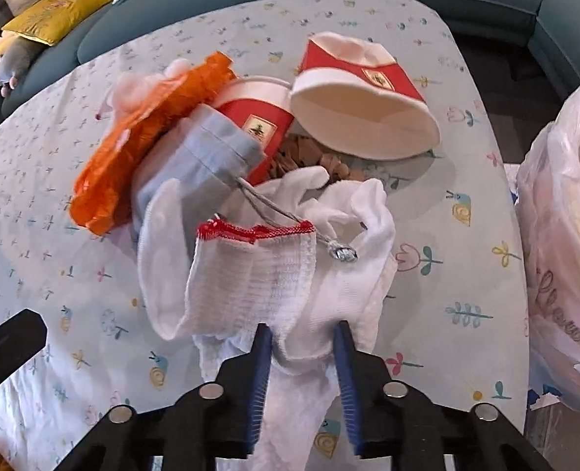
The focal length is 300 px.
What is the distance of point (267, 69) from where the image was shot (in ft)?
0.754

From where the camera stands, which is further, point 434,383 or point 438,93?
point 438,93

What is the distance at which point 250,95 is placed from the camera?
0.508 feet

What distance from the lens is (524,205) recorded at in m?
0.152

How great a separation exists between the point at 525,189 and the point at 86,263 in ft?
1.028

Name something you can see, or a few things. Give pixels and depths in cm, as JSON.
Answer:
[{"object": "light blue pouch", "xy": [199, 164], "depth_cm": 12.4}, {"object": "orange plastic bag", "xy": [145, 135], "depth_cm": 14.4}]

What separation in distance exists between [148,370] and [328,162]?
15.5 centimetres

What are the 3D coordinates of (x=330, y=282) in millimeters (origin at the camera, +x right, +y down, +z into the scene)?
(16, 18, 119)

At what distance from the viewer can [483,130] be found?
6.38 inches

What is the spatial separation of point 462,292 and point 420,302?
0.075 feet

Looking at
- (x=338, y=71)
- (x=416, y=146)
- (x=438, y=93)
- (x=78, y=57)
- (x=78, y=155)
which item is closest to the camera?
(x=338, y=71)

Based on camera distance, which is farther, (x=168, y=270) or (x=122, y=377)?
(x=122, y=377)

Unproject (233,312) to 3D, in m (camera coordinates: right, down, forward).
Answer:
(-0.024, 0.032, 0.124)

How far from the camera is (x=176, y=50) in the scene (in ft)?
0.963

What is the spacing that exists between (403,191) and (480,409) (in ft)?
0.398

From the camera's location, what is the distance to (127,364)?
0.501ft

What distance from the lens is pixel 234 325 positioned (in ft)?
0.414

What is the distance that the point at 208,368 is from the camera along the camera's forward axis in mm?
137
